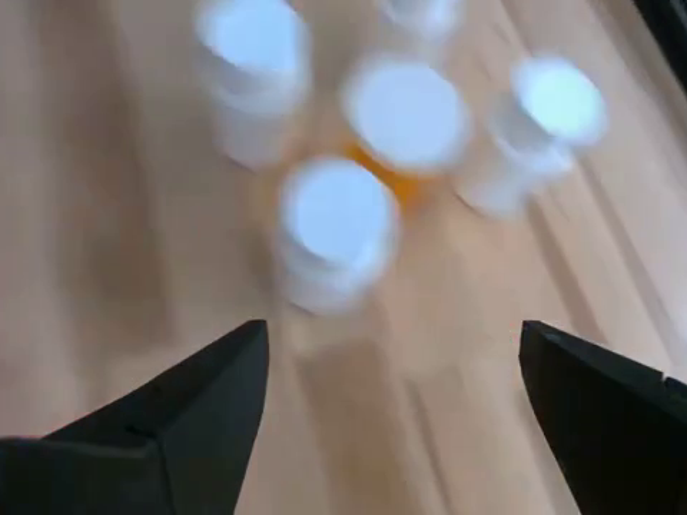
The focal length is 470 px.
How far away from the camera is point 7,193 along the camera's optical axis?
206mm

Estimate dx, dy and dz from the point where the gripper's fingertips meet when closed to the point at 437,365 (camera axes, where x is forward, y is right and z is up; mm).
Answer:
(100, 29, -30)

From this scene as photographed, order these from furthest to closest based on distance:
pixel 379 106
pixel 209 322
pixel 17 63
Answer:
pixel 17 63
pixel 209 322
pixel 379 106

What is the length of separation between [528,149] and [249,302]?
135mm

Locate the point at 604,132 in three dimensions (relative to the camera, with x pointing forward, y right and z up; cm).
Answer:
(26.4, 15.2, 7.3)

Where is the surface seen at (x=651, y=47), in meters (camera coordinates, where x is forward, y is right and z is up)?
(0.290, 0.199, 0.135)

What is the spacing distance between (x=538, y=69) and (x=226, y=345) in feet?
0.53

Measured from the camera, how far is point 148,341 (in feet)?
0.64

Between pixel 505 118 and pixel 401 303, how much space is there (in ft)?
0.30

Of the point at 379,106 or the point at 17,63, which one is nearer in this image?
the point at 379,106

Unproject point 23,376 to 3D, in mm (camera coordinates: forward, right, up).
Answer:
(185, -126, -47)

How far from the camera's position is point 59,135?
0.22 meters

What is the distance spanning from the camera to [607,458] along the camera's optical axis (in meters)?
0.07

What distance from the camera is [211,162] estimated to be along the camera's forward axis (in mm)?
224

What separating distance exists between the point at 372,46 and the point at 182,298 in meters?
0.15

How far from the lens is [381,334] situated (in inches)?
8.24

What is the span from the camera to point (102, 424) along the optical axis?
0.06 m

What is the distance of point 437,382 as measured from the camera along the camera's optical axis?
0.21 meters

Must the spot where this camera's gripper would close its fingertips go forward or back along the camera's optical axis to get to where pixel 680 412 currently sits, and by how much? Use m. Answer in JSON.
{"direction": "back", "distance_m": 0.047}

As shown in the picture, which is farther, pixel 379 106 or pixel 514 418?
pixel 514 418

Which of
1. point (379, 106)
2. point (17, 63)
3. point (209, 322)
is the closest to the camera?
point (379, 106)

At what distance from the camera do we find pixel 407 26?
0.21m

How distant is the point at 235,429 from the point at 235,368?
0.01 metres

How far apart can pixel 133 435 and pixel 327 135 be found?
0.654 ft

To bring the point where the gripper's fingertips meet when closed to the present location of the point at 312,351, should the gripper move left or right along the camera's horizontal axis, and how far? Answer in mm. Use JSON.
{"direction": "left", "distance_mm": 27}

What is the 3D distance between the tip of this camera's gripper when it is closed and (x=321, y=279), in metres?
0.06

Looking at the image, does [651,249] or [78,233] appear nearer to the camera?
[78,233]
